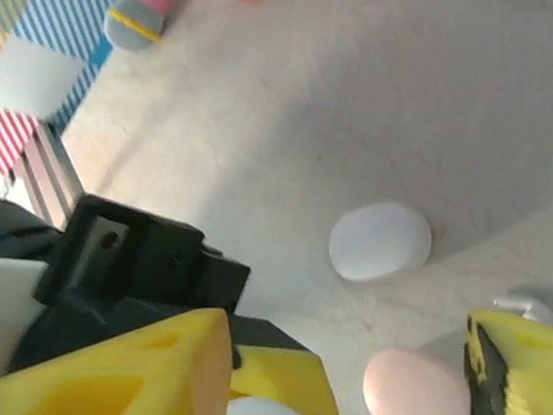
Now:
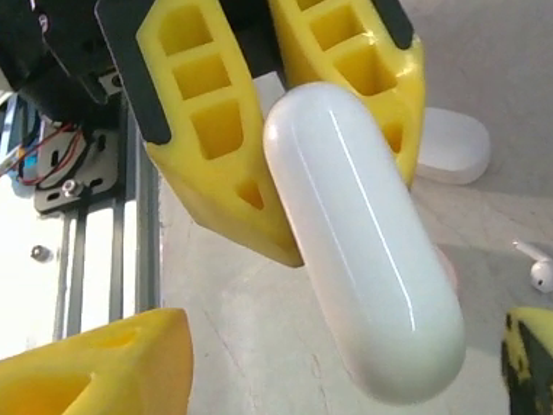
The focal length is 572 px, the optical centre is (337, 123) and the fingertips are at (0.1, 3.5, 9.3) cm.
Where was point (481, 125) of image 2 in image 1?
[397, 205]
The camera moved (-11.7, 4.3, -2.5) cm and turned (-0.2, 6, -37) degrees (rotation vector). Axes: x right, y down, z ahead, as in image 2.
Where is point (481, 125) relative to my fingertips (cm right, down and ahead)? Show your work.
In image 1: (397, 205)
Lens distortion: small
Corrected for the turn = (397, 205) rotated by (0.2, -6, 37) degrees = (280, 204)
Disparity in x = 280 - 481 = -201 px
Pixels from centre = 280 - 337 = -57 px
Depth = (focal length * move right - pixels from centre * move ahead) / disparity = (572 * (-11.7) - (-57) * (-2.5)) / (-201) = (-6692.4 - 142.5) / (-201) = -6834.9 / (-201) = 34.0 cm
Right of the camera = (x - centre x) * depth / focal length = (481 - 337) * 34.0 / 572 = 8.6 cm
Down from the camera = (y - centre y) * depth / focal length = (125 - 123) * 34.0 / 572 = 0.1 cm
Offset = (right, down, depth) - fingertips = (8.6, 0.1, 34.0) - (0.1, 3.5, 9.3) = (8.5, -3.4, 24.7) cm
Would closing now pinch that exact spot? no
